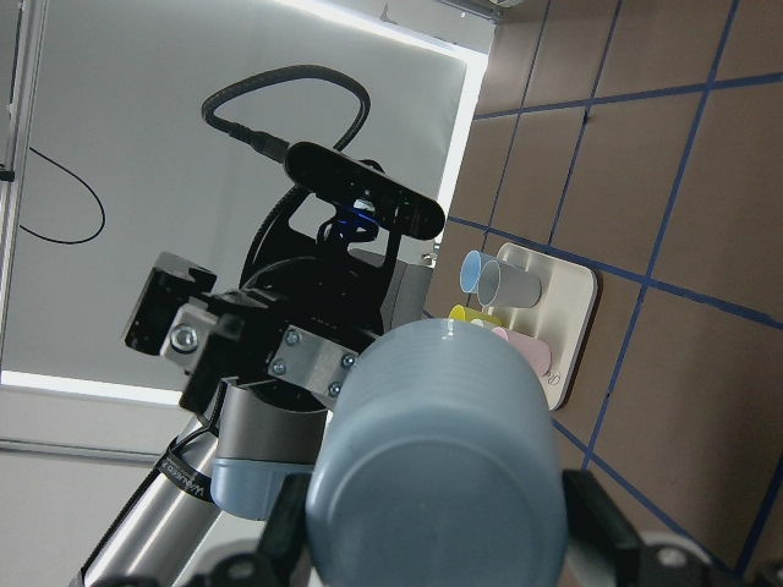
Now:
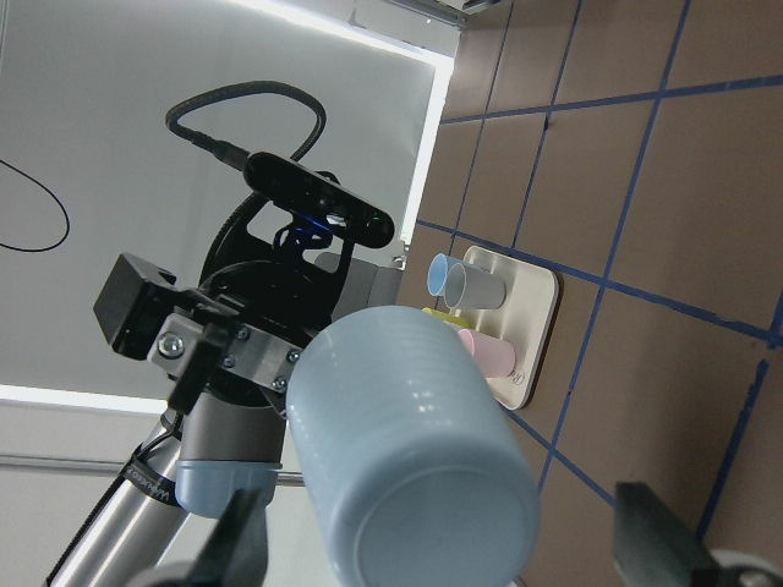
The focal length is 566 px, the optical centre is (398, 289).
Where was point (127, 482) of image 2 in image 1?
[162, 475]
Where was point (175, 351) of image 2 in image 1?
moved
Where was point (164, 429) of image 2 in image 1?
[200, 424]
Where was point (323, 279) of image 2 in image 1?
[370, 274]
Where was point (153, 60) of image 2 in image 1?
[187, 57]
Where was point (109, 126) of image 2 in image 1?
[143, 122]
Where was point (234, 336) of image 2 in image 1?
moved
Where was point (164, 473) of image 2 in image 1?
[199, 468]
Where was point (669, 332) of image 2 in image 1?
[717, 333]
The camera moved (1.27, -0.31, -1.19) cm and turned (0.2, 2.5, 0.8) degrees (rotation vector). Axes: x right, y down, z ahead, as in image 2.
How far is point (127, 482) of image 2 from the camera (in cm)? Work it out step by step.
Match in image 1: (162, 475)
Lens distortion: small
Corrected for the turn = (162, 475) rotated by (-0.2, -2.5, -0.8) degrees = (135, 484)
Shift in x = 135 - 127 = 8 px, too small to triangulate
Depth by eye ~ 46.4 cm
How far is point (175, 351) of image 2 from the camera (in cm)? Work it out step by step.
Match in image 1: it moved, so can't triangulate
Depth by eye ~ 20.1 cm
